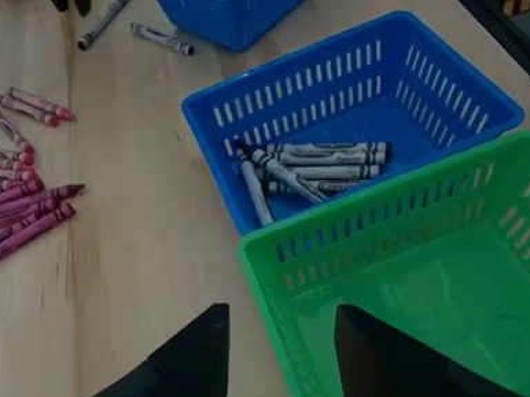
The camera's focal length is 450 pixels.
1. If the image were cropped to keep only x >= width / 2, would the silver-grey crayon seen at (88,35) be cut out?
Yes.
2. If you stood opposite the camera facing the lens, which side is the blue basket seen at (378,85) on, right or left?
Left.
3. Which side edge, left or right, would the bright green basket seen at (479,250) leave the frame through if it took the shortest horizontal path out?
Right.
